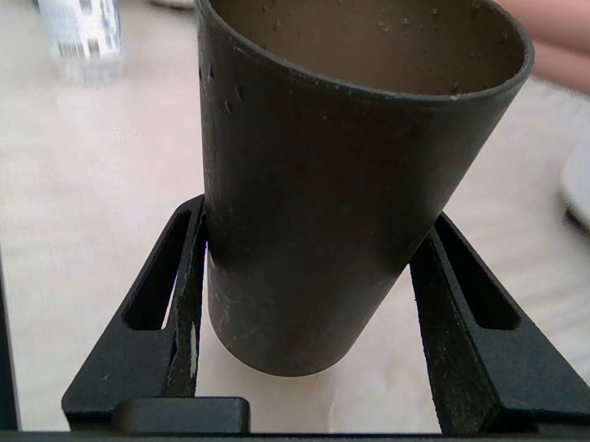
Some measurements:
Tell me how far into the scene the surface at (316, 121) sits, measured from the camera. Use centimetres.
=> Approximately 7.2 centimetres.
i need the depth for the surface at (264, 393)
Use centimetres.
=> Approximately 14.7 centimetres.
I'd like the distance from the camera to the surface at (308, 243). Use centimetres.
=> Approximately 9.6 centimetres.
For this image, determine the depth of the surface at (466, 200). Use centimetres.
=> Approximately 27.7 centimetres.
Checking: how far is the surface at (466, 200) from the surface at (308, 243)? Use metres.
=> Approximately 0.214 metres.
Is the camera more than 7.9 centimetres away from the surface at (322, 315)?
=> Yes.
